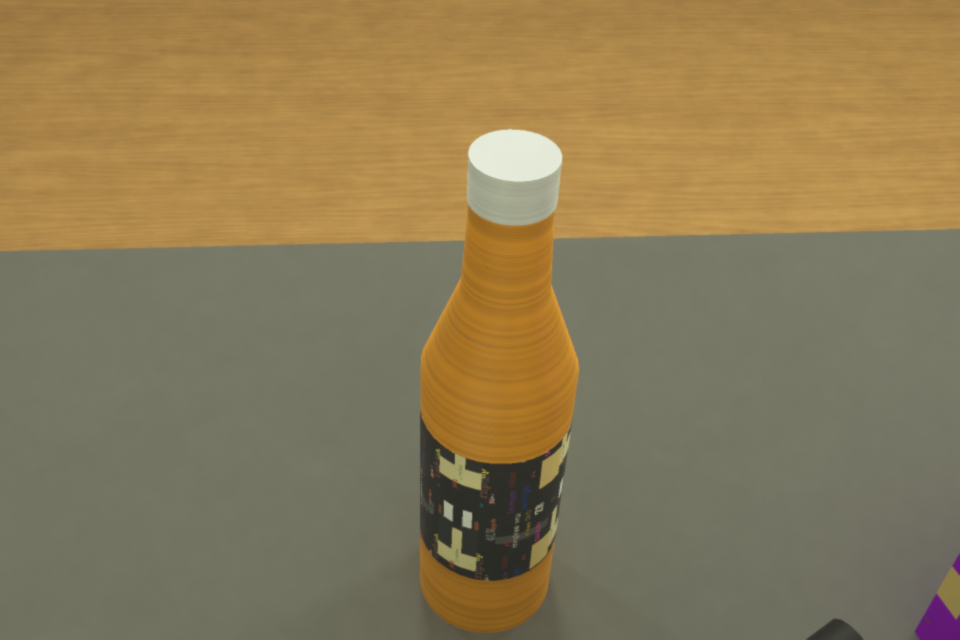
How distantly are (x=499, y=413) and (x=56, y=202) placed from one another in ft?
4.974

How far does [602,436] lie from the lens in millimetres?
560

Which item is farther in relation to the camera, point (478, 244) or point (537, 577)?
point (537, 577)

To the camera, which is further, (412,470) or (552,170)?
(412,470)

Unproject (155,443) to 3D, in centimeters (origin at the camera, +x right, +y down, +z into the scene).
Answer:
(-16.7, 6.4, 54.3)

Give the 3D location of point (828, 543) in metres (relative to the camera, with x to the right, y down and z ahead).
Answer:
(0.169, 0.109, 0.514)

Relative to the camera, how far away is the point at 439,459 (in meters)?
0.405

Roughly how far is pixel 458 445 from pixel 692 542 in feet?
0.569

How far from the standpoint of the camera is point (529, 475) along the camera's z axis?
401 millimetres

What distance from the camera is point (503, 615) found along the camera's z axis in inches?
18.19

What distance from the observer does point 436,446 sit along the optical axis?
1.320 feet

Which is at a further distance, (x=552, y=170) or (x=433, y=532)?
(x=433, y=532)

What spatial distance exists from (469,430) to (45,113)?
175.8cm

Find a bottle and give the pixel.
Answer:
(497, 397)

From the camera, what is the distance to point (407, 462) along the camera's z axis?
0.541 meters

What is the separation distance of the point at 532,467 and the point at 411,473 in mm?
149

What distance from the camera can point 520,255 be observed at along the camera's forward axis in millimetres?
347

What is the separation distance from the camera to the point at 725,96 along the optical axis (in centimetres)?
205.0
